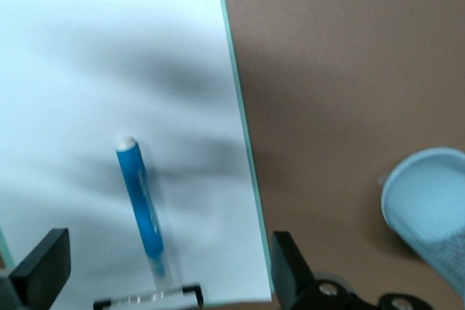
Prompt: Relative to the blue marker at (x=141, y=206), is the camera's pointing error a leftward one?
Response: no

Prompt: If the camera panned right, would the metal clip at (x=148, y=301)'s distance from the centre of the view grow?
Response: yes

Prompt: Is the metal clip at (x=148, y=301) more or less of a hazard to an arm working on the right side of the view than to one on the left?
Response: less

